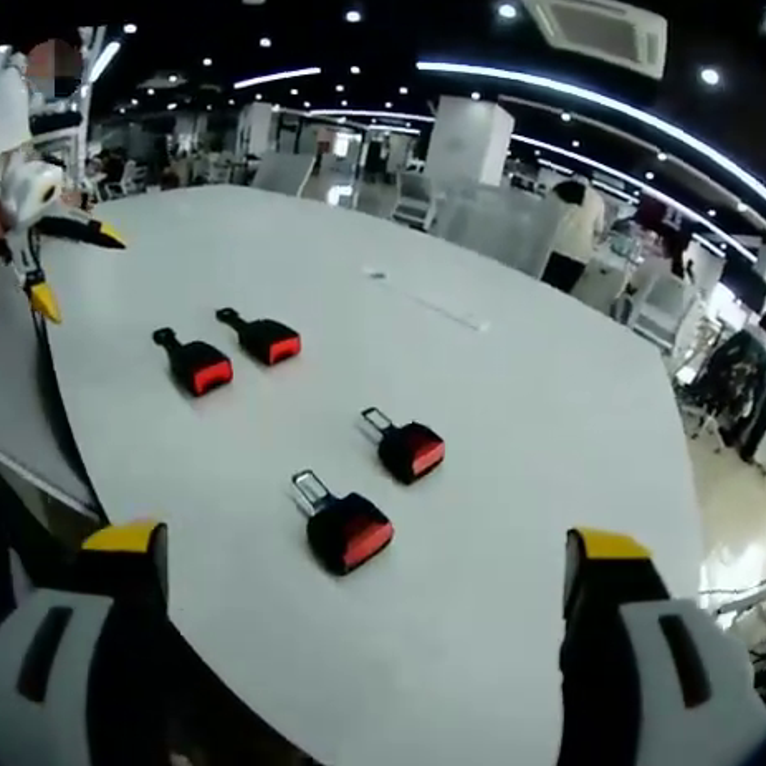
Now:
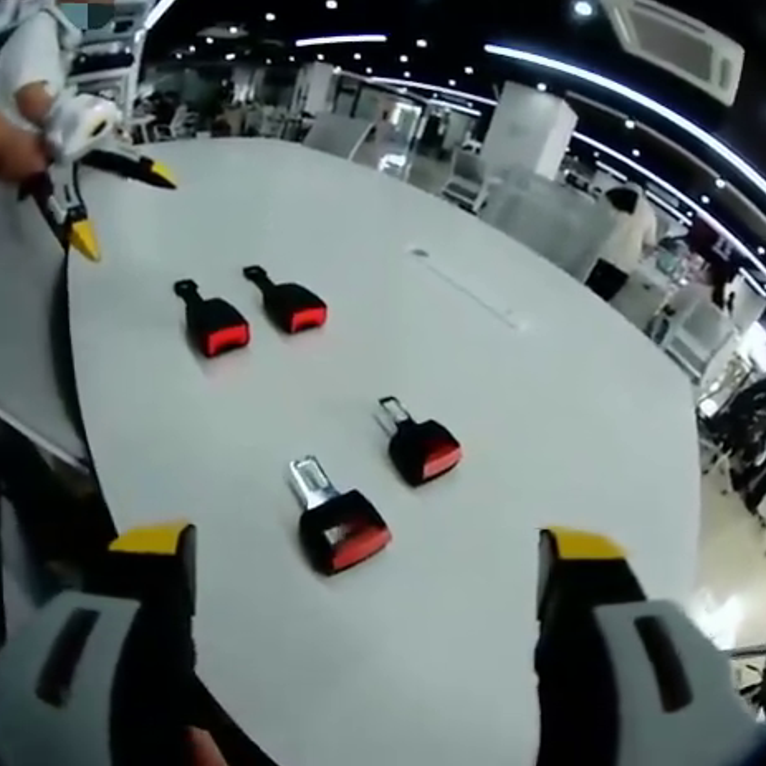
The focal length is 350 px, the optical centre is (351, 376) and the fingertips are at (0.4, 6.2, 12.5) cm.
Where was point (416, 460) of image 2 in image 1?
[404, 460]
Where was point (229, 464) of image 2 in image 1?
[230, 487]
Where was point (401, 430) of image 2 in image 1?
[386, 436]
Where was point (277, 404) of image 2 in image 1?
[267, 429]
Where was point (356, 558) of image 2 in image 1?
[365, 555]
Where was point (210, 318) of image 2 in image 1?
[193, 360]
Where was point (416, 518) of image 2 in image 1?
[414, 512]
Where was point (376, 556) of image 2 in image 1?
[384, 551]
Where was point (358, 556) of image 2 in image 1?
[366, 553]
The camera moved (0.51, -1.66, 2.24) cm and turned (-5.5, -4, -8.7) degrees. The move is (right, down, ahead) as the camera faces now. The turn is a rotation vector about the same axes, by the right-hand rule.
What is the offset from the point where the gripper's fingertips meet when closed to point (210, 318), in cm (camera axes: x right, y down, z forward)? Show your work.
Same point in image 1: (193, 360)
Lens distortion: too large to triangulate
Depth by eye ~ 31.6 cm
Right of the camera ~ -13.6 cm
Down from the camera ~ -5.6 cm
From the fingertips = (right, down, depth) - fingertips = (-13.6, -5.6, 31.6) - (0.4, 6.2, 12.5) = (-14.0, -11.8, 19.1) cm
If I closed now, would that point be between the fingertips? no
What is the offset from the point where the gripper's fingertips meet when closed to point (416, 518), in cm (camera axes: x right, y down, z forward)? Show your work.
Same point in image 1: (414, 512)
Lens distortion: small
Corrected for the turn = (414, 512) rotated by (5.5, 4, 8.7) degrees = (418, 486)
Shift in y = 486 - 518 = -32 px
Pixels from centre = 486 - 376 = 110 px
Depth = (focal length * move down - pixels from centre * move ahead) / shift = (350 * (-1.66) - 110 * 2.24) / (-32) = (-581 - 246.4) / (-32) = -827.4 / (-32) = 25.9 cm
Right of the camera ~ 5.1 cm
Down from the camera ~ 11.3 cm
From the fingertips = (right, down, depth) - fingertips = (5.1, 11.3, 25.9) - (0.4, 6.2, 12.5) = (4.7, 5.1, 13.4) cm
If I closed now, would that point be between the fingertips? no
